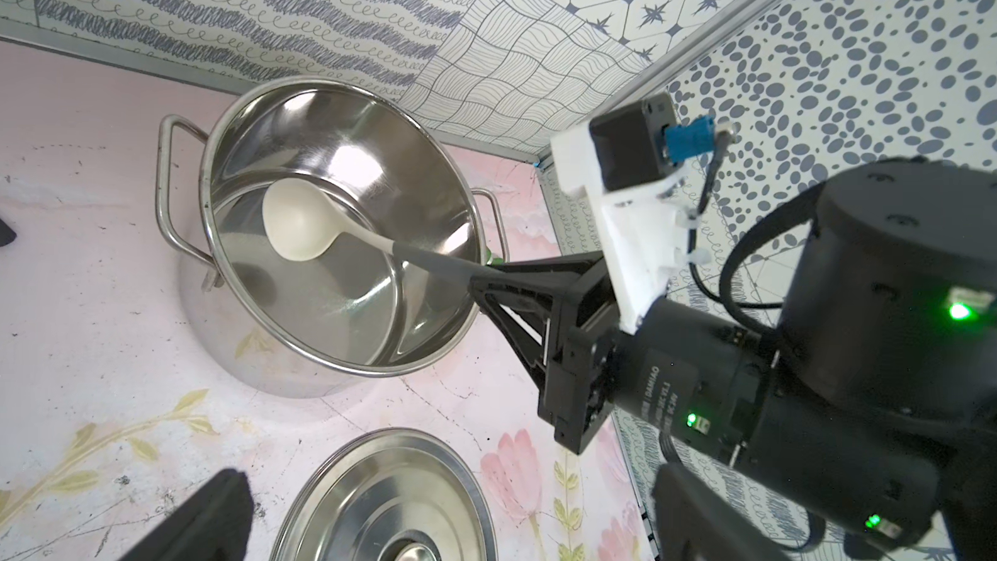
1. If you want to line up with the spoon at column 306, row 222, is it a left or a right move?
Left, I think.
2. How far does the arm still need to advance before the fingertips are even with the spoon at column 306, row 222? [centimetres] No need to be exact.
32 centimetres.
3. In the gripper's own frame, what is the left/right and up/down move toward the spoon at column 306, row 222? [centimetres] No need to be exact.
Move 14 centimetres to the left and 7 centimetres down.
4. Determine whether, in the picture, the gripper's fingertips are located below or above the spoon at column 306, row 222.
In the picture, the gripper's fingertips are below the spoon at column 306, row 222.
